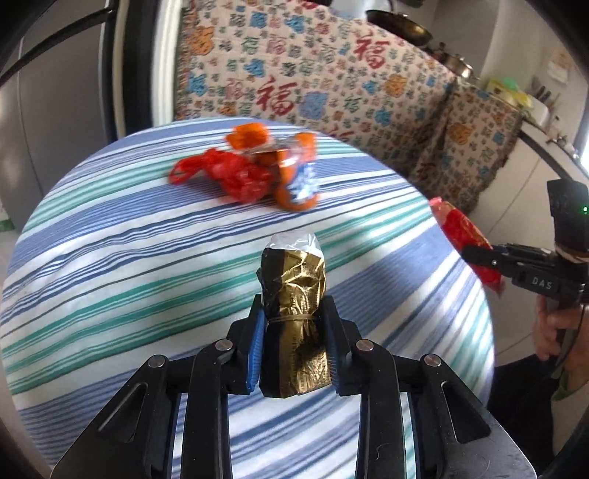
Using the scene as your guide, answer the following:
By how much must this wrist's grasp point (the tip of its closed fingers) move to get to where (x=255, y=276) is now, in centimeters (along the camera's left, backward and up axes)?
(3.1, -5.6, 0.9)

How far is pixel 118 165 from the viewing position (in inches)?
9.54

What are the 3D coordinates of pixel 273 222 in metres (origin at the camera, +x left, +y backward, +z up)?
(0.021, -0.236, 0.023)

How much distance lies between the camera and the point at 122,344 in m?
0.116

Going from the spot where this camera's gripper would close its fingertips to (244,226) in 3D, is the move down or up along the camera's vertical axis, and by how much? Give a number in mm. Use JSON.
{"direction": "up", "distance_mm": 53}

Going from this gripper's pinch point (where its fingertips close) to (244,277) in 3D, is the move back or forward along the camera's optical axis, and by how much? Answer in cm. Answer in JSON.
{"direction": "forward", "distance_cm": 5.4}

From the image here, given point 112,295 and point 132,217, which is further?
point 132,217

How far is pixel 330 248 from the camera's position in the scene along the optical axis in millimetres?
228

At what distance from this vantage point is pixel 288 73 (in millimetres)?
503

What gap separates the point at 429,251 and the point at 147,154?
1.416 ft

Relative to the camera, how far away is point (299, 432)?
111mm

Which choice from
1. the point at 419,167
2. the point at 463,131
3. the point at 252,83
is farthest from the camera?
the point at 419,167

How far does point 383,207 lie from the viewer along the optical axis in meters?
0.313

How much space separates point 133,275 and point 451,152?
979 millimetres

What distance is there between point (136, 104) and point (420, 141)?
39.90 inches

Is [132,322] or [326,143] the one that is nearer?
[132,322]

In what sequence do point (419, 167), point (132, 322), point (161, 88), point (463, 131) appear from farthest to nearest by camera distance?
point (419, 167) > point (463, 131) > point (161, 88) > point (132, 322)

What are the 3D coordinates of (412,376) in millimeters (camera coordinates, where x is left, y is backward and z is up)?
(-42, -63, -47)

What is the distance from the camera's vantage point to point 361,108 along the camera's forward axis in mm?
625

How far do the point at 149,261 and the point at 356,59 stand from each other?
0.710m

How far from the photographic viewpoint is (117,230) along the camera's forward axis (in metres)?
0.177

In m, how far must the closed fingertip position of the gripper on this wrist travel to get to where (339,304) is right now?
0.071

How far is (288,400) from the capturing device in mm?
126

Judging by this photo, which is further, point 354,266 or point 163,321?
point 354,266

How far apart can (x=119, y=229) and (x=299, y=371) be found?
8.27 inches

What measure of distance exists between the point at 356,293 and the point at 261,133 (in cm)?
18.4

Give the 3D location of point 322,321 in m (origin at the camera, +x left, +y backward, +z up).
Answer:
(-0.013, -0.101, -0.035)
